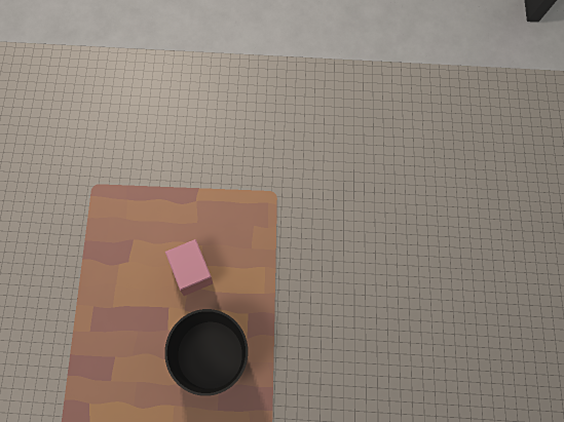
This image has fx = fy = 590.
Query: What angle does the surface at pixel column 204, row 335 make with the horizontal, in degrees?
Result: 0
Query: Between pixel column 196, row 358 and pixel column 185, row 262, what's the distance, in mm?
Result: 122
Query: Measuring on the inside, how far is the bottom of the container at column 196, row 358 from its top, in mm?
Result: 91
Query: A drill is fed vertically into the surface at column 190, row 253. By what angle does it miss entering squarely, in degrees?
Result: 0
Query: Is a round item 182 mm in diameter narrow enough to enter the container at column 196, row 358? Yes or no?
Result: no
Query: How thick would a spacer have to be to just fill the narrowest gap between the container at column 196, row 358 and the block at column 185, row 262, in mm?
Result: 36
